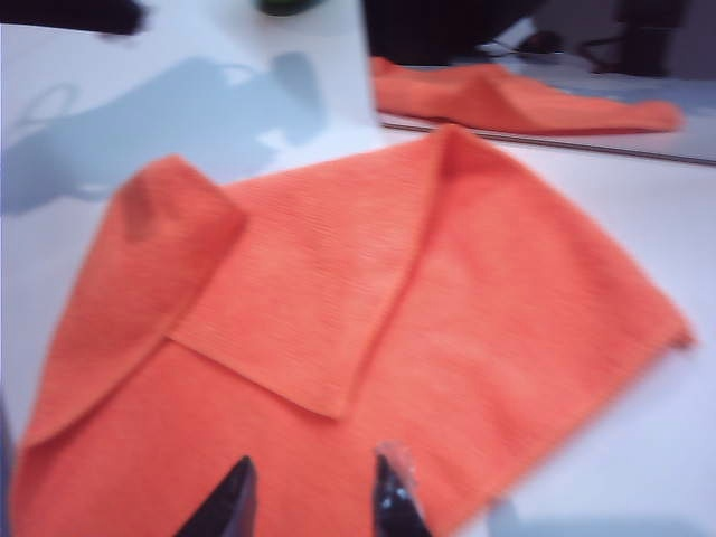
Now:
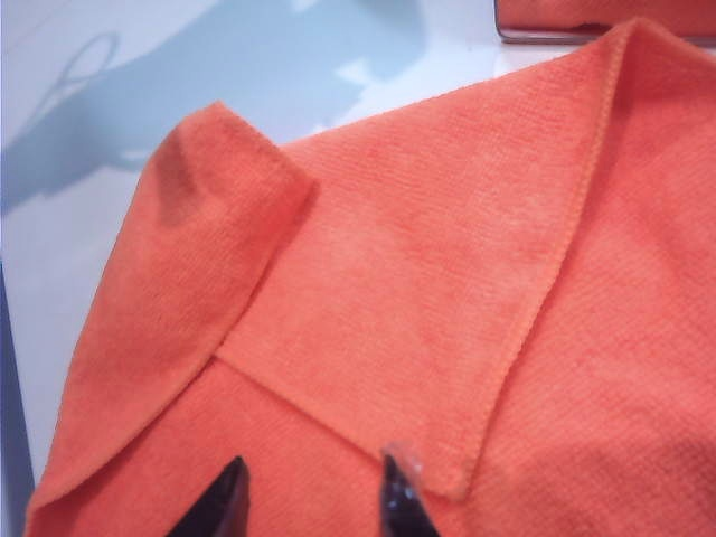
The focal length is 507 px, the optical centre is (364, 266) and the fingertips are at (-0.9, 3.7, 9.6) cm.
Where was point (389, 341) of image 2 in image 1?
[297, 323]
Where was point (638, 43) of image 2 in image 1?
[455, 138]
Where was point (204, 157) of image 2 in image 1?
[163, 191]
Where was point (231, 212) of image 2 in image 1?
[183, 231]
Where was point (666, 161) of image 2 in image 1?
[472, 211]
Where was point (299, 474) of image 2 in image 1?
[233, 416]
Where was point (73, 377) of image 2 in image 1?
[52, 353]
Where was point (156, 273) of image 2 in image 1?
[124, 274]
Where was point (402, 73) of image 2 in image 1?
[308, 140]
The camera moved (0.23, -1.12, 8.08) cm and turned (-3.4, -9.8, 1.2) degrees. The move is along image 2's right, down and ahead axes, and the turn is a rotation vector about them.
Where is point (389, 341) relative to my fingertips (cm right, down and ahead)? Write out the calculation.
In image 1: (297, 323)
Lens distortion: small
Without the rotation = (297, 323) rotated by (3.4, 9.8, -1.2) degrees = (385, 293)
Shift in y = 293 - 341 = -48 px
Pixels from centre = 293 - 266 = 27 px
Depth = (focal length × move down - pixels from centre × move ahead) / shift = (507 × (-1.12) - 27 × 8.08) / (-48) = (-567.84 - 218.16) / (-48) = -786 / (-48) = 16.4 cm
Right of the camera = (x - centre x) × depth / focal length = (389 - 364) × 16.4 / 507 = 0.8 cm
Down from the camera = (y - centre y) × depth / focal length = (341 - 266) × 16.4 / 507 = 2.4 cm
Offset = (right, down, depth) - fingertips = (0.8, 2.4, 16.4) - (-0.9, 3.7, 9.6) = (1.7, -1.3, 6.8) cm
Would closing now pinch that exact spot? no
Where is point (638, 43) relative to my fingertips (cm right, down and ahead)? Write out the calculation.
In image 1: (455, 138)
Lens distortion: small
Without the rotation = (455, 138) rotated by (3.4, 9.8, -1.2) degrees = (548, 96)
Shift in x = 548 - 638 = -90 px
Pixels from centre = 548 - 364 = 184 px
Depth = (focal length × move right - pixels from centre × move ahead) / shift = (507 × 0.23 - 184 × 8.08) / (-90) = (116.61 - 1486.72) / (-90) = -1370.11 / (-90) = 15.2 cm
Right of the camera = (x - centre x) × depth / focal length = (638 - 364) × 15.2 / 507 = 8.2 cm
Down from the camera = (y - centre y) × depth / focal length = (43 - 266) × 15.2 / 507 = -6.7 cm
Offset = (right, down, depth) - fingertips = (8.2, -6.7, 15.2) - (-0.9, 3.7, 9.6) = (9.1, -10.4, 5.6) cm
Would closing now pinch that exact spot? no
